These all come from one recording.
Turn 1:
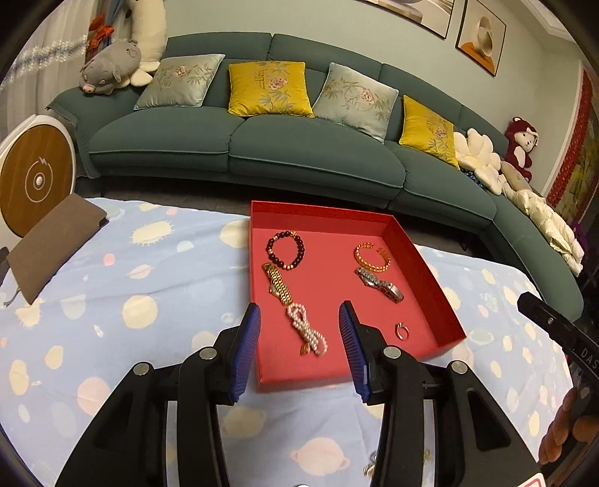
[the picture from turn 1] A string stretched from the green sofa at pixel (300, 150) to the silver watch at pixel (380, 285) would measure 629 millimeters.
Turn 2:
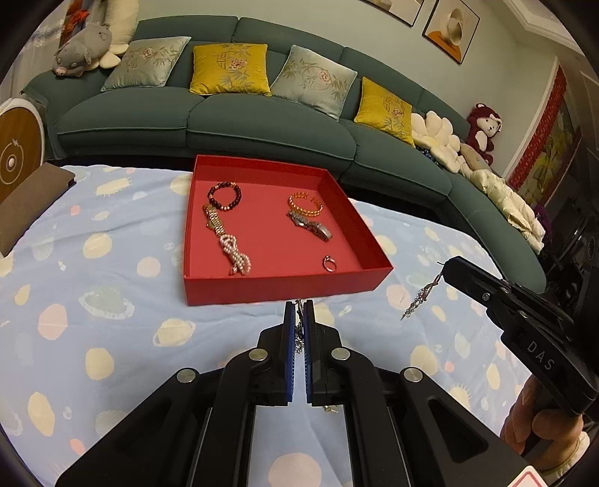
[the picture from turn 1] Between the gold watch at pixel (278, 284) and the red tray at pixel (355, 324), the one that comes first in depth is the red tray.
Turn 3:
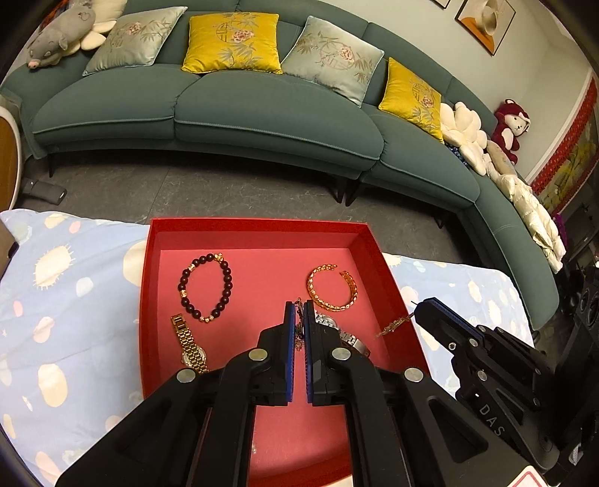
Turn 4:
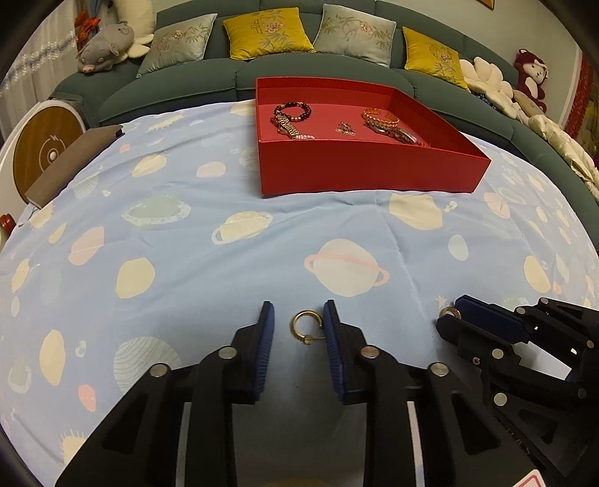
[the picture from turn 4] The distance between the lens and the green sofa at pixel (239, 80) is 660 millimeters.
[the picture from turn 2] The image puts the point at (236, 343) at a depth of 202 millimeters.
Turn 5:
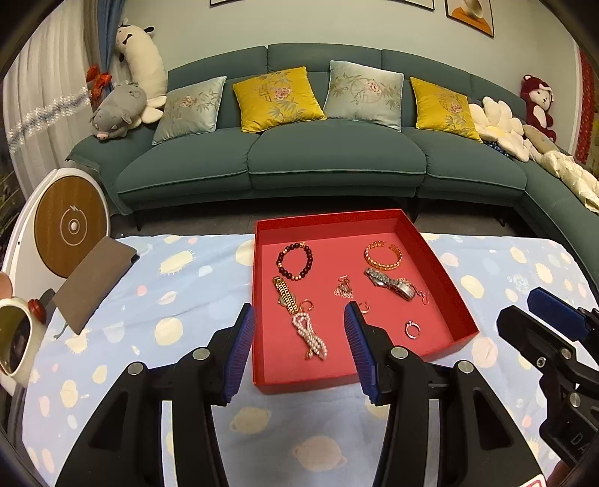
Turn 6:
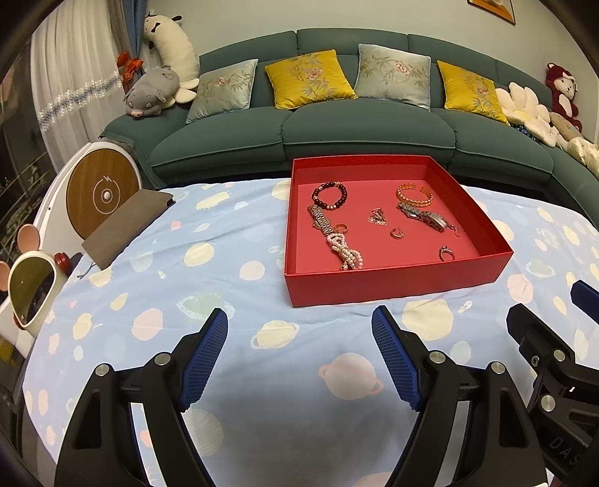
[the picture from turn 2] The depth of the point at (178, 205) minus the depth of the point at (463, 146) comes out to -1154 millimeters.
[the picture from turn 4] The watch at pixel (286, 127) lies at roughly 243 millimeters from the camera.
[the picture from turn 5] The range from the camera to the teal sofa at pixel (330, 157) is 780 millimeters.
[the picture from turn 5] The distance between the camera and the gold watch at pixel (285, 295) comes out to 291 millimeters.
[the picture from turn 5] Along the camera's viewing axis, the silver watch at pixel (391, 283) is 292 millimeters out.
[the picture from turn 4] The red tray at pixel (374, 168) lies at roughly 170 millimeters from the camera.
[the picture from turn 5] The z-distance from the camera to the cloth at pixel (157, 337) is 249 millimeters.
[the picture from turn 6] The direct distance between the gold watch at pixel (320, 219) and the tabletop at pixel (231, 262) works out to 123 millimeters.
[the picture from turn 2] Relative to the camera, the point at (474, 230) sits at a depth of 942 millimeters.
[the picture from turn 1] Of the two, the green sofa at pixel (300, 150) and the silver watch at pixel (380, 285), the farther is the green sofa.
